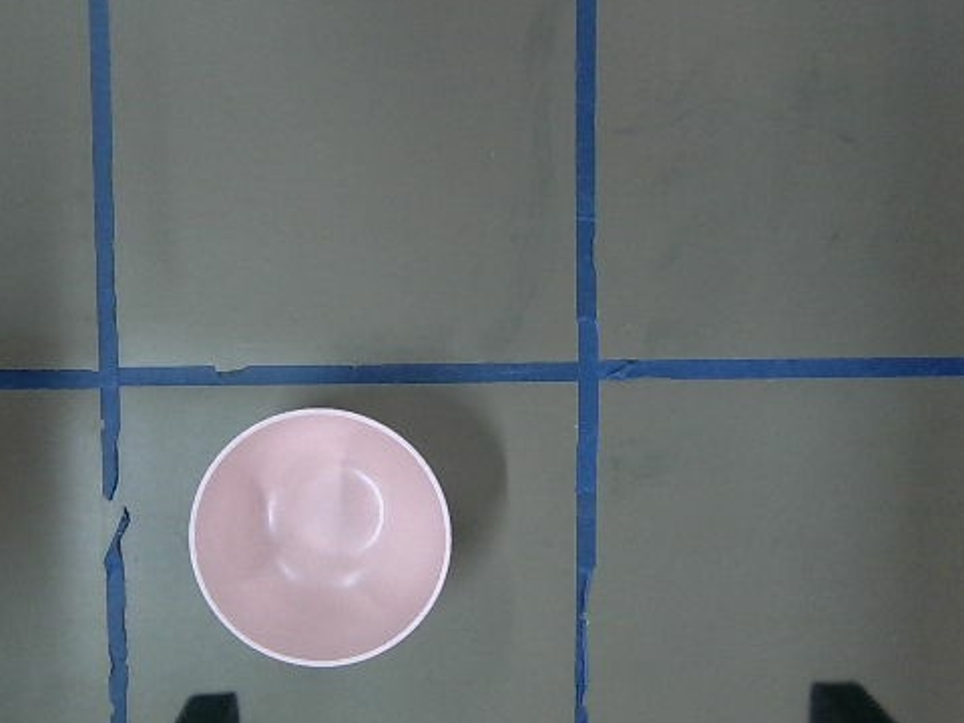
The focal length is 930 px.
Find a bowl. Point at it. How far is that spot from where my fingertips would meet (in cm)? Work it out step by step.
Where the fingertips would meet: pixel (519, 710), depth ≈ 16.0 cm
Bowl: pixel (320, 537), depth ≈ 47.3 cm
Ahead = object depth - fingertip depth = 47.3 - 16.0 = 31.3 cm
Right of the fingertips ≈ -7.7 cm
Down from the fingertips ≈ 2.5 cm
Distance = √(ahead² + right² + down²) = √(31.3² + (-7.7)² + 2.5²) = 32.3 cm
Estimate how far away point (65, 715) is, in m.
0.48
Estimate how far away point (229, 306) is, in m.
0.47
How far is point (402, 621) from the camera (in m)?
0.43
